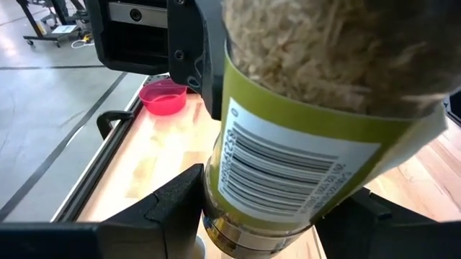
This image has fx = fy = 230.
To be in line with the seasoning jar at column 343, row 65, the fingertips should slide 0.8 centimeters right.
